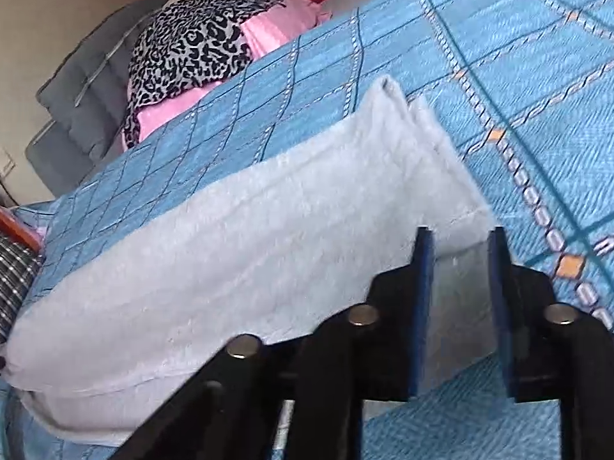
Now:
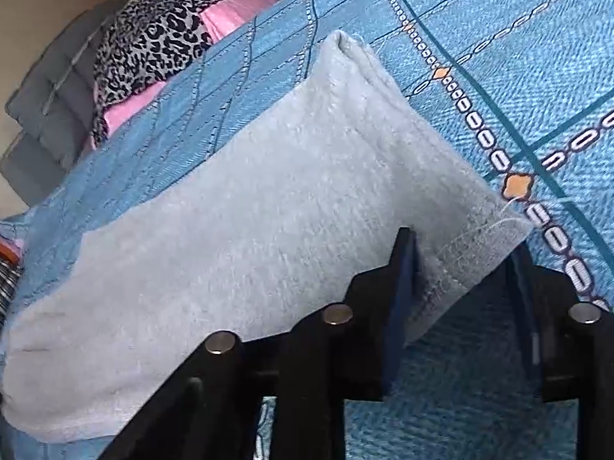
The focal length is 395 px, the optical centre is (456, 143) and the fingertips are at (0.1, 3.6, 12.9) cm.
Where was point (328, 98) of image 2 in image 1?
[373, 135]
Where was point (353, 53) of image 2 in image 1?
[401, 99]
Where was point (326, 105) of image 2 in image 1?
[370, 142]
